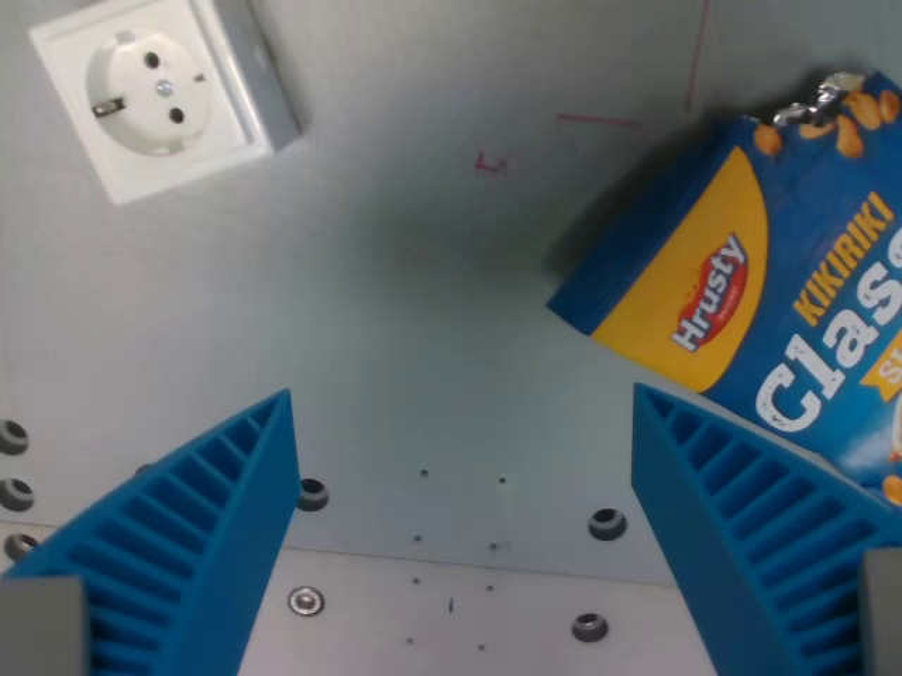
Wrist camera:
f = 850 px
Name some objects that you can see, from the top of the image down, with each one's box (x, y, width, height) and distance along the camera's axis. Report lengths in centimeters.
white power socket: [31, 0, 268, 204], 29.6 cm
blue snack bag: [550, 73, 352, 433], 31.8 cm

